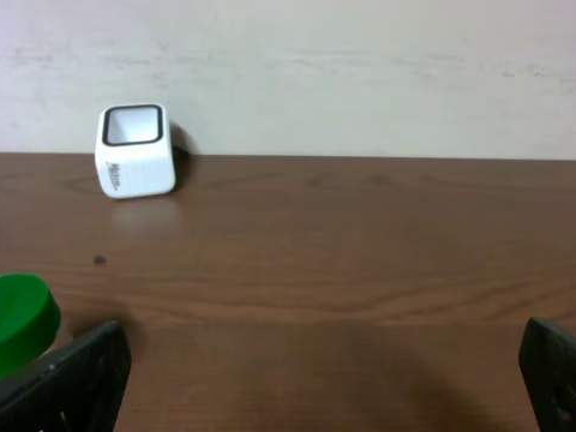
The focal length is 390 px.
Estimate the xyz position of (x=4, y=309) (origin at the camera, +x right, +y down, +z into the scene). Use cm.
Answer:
(-15.6, 5.1, 22.7)

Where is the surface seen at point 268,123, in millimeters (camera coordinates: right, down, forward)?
(-29, -141, 592)

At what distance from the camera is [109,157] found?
1.557 ft

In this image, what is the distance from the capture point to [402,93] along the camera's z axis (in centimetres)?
55.2

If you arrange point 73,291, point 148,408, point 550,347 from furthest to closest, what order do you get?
point 73,291
point 148,408
point 550,347

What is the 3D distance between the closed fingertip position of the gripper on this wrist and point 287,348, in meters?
0.211

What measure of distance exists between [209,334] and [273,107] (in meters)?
0.372

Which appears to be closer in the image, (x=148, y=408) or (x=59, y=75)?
(x=148, y=408)

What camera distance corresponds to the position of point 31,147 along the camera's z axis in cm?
64.3

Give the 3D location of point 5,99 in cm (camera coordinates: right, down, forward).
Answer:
(-41.6, -17.3, 60.5)

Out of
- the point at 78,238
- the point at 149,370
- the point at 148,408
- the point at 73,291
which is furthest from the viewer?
the point at 78,238

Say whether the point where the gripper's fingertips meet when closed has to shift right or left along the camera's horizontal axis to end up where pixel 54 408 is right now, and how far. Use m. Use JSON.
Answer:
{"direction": "left", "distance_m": 0.048}

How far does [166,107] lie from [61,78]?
149 mm

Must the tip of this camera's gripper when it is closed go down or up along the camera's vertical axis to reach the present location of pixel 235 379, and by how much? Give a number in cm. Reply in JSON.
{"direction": "down", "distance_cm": 7.9}

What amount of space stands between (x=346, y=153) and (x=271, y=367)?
40.0 cm

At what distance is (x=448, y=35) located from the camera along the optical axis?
50.8 cm

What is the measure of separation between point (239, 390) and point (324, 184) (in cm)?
31.7

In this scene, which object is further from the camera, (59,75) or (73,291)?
(59,75)

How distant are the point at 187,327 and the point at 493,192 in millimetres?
412

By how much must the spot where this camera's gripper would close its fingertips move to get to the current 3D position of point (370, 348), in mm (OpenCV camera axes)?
(55, 66, 196)

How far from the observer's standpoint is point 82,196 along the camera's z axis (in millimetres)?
515

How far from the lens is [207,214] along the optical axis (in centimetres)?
46.9

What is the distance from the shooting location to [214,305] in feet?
1.108

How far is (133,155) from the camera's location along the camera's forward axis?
1.574 feet

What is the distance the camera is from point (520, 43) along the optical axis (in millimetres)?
505

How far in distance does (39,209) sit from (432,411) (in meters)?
0.478

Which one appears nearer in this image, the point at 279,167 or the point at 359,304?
the point at 359,304
